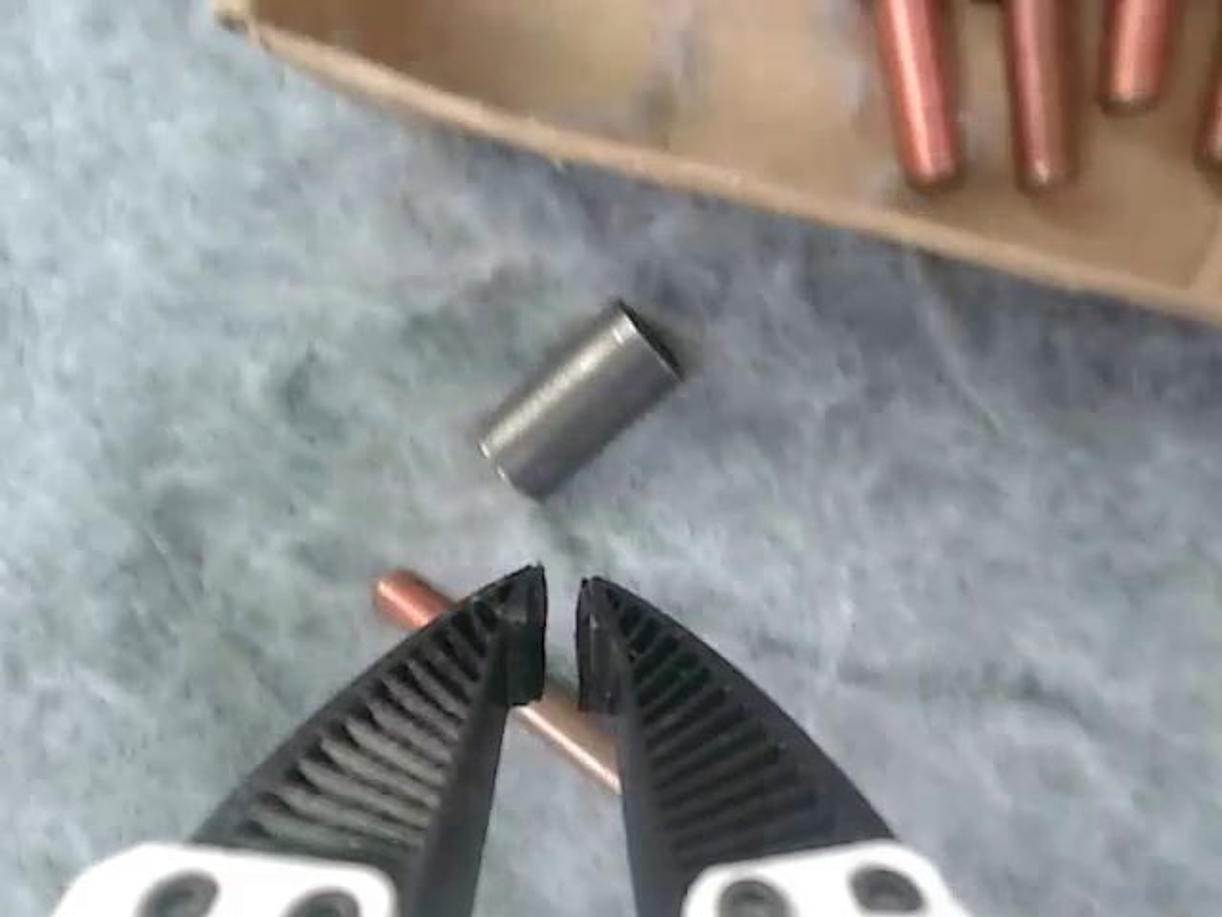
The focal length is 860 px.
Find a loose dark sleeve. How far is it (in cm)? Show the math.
Location: (577, 400)
Edges: (546, 358), (614, 436)
Size in the image = sqrt((614 - 546)^2 + (436 - 358)^2) = 103 px
True size ≈ 1.8 cm
Distance = focal length * true size / size in the image = 860 * 1.8 / 103 = 15.0 cm
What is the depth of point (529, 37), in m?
0.152
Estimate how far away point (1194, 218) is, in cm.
13.5
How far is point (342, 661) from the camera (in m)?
0.172
